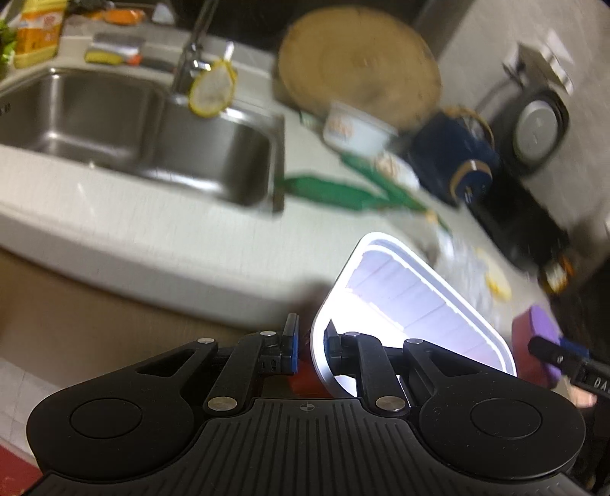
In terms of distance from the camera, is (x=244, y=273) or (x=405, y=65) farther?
(x=405, y=65)

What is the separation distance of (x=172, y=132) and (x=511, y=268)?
2.806ft

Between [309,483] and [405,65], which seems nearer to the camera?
[309,483]

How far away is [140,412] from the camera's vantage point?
2.02 inches

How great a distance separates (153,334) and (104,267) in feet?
0.27

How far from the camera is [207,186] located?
0.59 meters

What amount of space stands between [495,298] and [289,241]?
375 millimetres

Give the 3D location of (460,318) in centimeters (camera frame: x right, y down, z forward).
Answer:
(11.7, 5.0, 19.1)

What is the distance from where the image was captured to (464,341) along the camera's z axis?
193 millimetres

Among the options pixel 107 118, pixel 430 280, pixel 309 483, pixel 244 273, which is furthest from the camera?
pixel 107 118

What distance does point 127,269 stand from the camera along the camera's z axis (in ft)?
0.64

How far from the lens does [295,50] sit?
52.7 centimetres

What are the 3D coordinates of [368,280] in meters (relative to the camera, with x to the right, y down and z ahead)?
(0.045, 0.021, 0.204)

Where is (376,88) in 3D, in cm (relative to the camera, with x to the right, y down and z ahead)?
(16.4, -37.9, 57.4)

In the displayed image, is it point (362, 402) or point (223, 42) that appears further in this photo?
point (223, 42)

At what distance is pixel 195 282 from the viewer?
8.15 inches

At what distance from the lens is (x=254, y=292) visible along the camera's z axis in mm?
220

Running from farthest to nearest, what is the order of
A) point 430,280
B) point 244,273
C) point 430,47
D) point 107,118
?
point 430,47 → point 107,118 → point 244,273 → point 430,280

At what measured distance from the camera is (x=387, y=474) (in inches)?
1.53

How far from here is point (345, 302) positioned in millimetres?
201

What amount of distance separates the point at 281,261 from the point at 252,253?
0.03 meters

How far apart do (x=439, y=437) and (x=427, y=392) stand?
0.071 ft

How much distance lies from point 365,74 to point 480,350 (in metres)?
0.61
